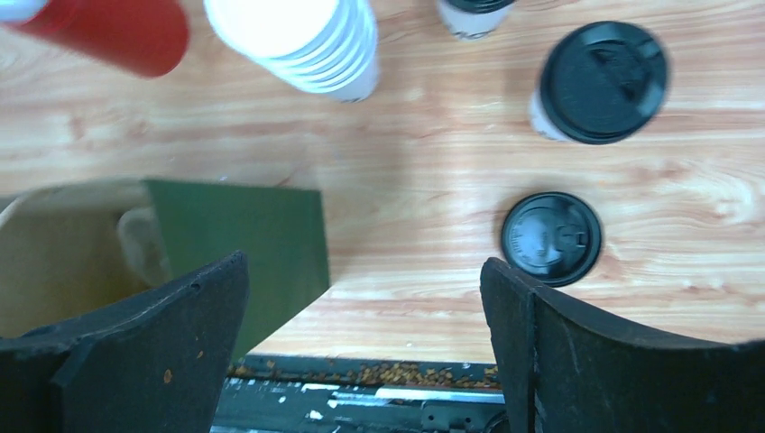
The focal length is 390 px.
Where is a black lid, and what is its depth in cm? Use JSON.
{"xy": [603, 83], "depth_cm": 27.9}
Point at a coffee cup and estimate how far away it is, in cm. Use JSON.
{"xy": [471, 17], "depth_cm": 31.7}
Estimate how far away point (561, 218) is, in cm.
37.5
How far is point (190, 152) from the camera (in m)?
0.461
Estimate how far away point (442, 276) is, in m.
0.424
